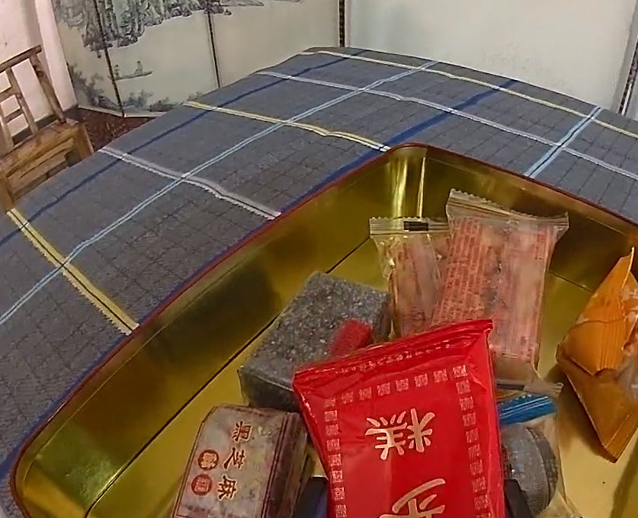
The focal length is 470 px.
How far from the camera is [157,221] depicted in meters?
0.301

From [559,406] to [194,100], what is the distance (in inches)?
18.77

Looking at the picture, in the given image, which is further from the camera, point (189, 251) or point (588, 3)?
point (588, 3)

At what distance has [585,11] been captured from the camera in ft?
1.685

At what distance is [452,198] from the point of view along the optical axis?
214 millimetres

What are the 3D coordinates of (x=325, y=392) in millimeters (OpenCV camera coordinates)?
(2, 37, 128)

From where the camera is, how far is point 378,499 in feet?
0.324

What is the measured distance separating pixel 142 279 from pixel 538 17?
2.050ft

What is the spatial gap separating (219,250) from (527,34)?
58.1cm

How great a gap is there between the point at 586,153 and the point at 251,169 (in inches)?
10.60

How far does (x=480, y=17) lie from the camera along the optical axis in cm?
62.7

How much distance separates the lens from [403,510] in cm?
9.4

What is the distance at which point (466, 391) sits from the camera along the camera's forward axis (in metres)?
0.110

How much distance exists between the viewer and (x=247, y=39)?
3.377 feet

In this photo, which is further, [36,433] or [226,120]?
[226,120]

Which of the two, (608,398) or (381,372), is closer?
(381,372)

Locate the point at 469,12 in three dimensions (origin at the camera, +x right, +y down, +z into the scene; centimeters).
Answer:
(20.6, -39.6, 63.4)

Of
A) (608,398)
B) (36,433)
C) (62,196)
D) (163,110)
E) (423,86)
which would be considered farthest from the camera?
(163,110)

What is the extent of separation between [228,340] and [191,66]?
124.5cm

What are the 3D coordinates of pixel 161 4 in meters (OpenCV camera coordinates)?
(-0.471, -0.741, 1.151)

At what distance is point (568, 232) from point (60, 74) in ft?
7.406

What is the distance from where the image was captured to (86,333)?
0.228m

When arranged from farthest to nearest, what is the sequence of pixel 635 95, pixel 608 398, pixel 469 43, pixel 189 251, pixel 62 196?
1. pixel 469 43
2. pixel 635 95
3. pixel 62 196
4. pixel 189 251
5. pixel 608 398
